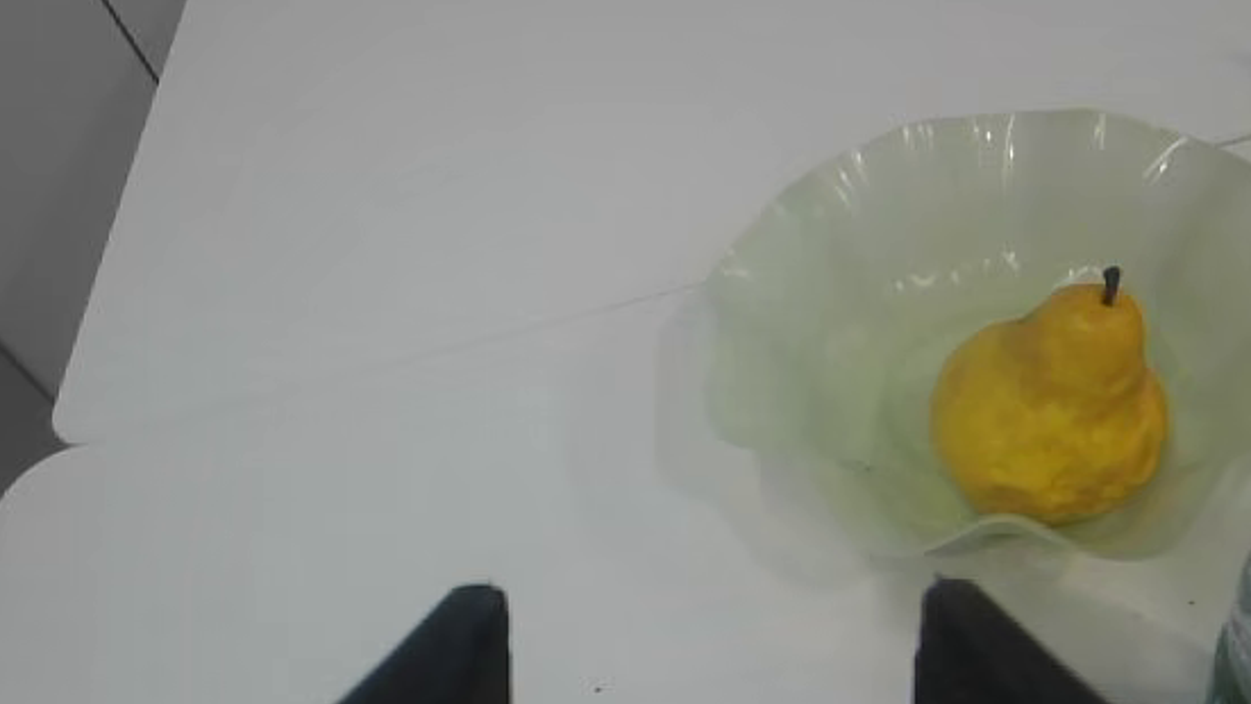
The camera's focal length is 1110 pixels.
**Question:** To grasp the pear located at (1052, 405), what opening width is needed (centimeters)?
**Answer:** 7.2 cm

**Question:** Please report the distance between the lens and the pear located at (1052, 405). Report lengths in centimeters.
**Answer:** 34.3 cm

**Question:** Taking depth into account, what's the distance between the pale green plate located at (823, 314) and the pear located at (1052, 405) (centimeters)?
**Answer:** 12.7 cm

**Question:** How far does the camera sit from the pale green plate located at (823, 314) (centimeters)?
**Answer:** 45.1 cm

